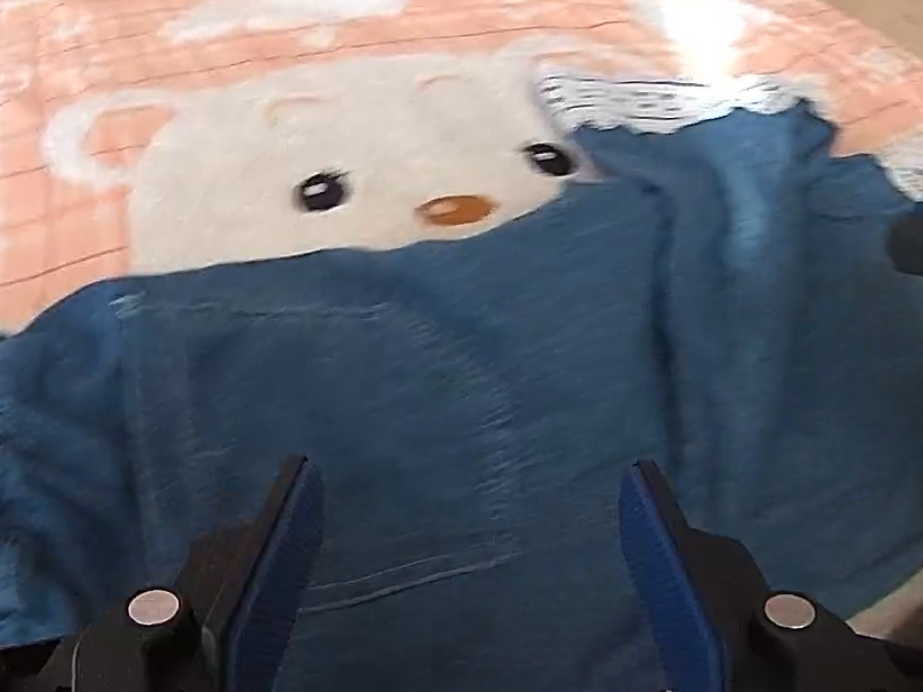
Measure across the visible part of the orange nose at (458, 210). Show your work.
Physical size: about 3.6 cm
Opposite edges: (416, 210), (494, 210)
Size in the image = 494 - 416 = 78 px
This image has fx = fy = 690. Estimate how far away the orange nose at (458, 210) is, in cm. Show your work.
Depth = focal length * physical size / size in the image = 690 * 3.6 / 78 = 31.8 cm
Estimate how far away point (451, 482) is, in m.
0.195
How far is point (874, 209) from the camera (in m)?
0.321
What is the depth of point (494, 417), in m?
0.212
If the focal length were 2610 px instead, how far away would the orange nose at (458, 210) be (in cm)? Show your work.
Depth = focal length * physical size / size in the image = 2610 * 3.6 / 78 = 120.5 cm
